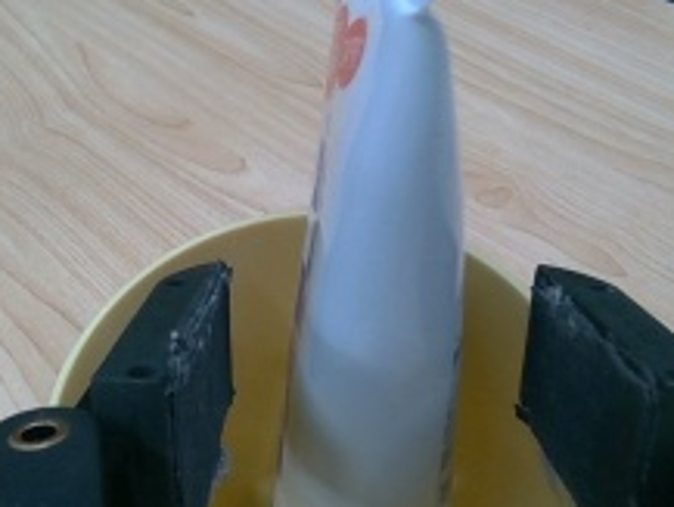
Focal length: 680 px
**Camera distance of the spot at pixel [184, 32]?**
36.2 cm

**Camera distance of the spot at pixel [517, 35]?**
34.8 cm

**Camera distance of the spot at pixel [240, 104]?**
32.0 cm

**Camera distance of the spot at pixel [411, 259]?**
8.6 cm

